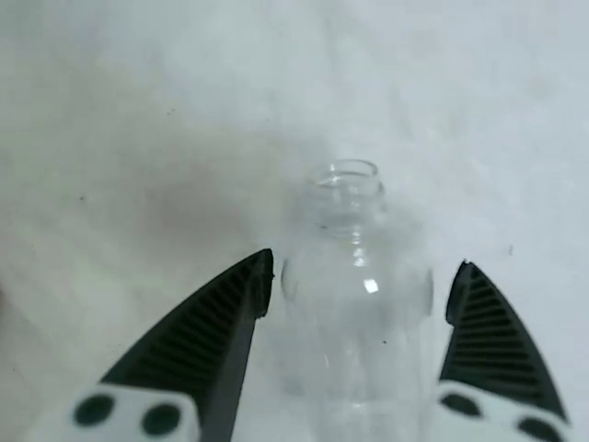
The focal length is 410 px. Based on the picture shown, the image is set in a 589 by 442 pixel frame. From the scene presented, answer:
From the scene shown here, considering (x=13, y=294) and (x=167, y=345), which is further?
(x=13, y=294)

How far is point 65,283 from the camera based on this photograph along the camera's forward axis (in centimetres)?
16.2

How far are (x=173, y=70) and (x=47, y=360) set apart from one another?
134 mm

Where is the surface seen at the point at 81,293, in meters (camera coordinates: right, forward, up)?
(-0.087, 0.164, -0.028)

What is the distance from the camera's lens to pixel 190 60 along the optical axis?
0.408ft

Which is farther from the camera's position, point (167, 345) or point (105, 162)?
point (105, 162)

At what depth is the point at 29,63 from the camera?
12.5 cm

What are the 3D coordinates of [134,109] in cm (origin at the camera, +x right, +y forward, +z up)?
(-5.3, 13.1, 3.5)

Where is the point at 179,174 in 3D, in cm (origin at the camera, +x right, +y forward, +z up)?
(-4.2, 14.0, 1.6)

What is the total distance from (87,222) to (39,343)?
0.203 ft

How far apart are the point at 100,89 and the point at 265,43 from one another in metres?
0.053

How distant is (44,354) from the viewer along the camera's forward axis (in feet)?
0.570

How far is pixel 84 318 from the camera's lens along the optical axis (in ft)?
0.554

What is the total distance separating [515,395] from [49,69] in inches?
5.93

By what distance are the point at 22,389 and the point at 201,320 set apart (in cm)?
13.4

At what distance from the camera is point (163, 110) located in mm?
131

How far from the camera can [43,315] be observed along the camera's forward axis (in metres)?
0.166

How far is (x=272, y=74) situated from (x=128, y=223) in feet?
0.243

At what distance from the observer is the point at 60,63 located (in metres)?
0.125

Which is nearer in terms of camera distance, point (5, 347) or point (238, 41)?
point (238, 41)

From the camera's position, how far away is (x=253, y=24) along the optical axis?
0.120 metres
